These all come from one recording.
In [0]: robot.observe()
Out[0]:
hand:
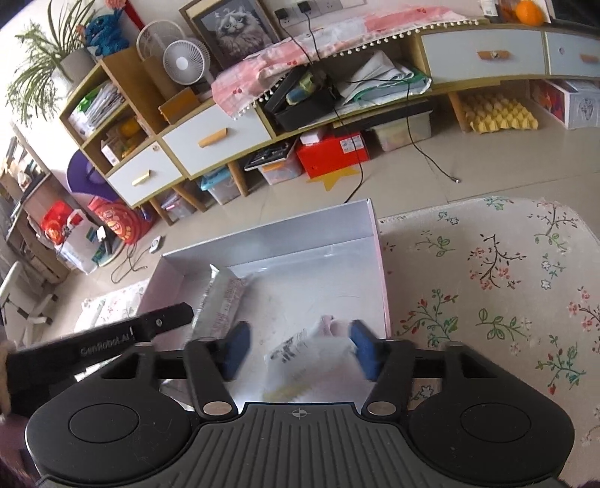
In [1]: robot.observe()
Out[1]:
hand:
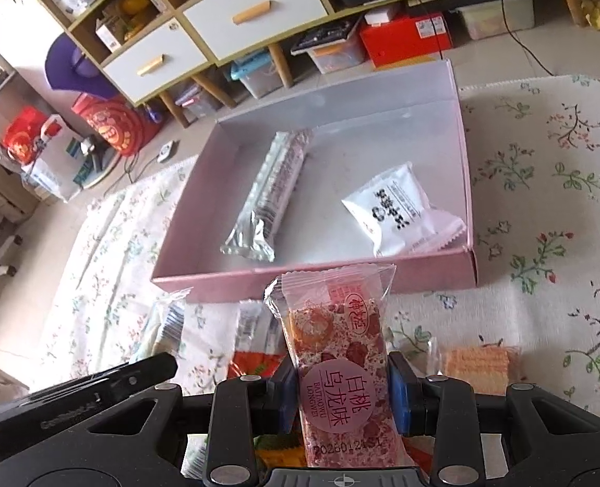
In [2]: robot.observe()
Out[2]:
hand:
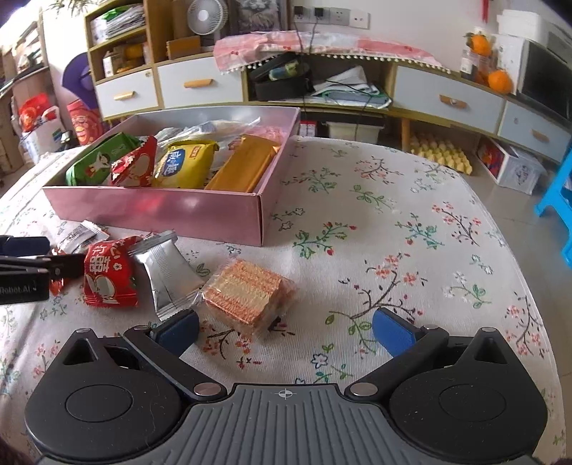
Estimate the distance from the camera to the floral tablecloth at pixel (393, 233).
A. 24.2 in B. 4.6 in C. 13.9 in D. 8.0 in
D. 8.0 in
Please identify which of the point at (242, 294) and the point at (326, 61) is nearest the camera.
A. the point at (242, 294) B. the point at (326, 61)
A. the point at (242, 294)
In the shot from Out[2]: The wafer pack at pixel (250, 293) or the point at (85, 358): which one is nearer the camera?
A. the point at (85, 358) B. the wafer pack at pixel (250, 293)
A. the point at (85, 358)
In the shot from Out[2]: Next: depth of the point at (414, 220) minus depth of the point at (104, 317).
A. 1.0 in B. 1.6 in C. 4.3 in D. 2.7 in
D. 2.7 in
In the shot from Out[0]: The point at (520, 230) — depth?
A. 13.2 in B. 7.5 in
B. 7.5 in
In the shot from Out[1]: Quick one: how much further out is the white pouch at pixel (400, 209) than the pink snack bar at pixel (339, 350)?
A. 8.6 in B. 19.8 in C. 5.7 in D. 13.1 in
C. 5.7 in
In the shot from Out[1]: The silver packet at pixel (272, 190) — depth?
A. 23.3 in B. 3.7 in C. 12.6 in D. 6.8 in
C. 12.6 in
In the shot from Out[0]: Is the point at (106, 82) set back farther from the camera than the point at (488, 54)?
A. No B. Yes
B. Yes
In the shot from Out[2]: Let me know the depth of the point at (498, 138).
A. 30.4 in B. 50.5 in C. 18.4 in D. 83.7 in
A. 30.4 in
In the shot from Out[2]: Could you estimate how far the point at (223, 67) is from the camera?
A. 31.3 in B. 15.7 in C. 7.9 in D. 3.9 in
A. 31.3 in
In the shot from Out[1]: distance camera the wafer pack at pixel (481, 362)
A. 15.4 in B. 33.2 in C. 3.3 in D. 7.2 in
D. 7.2 in
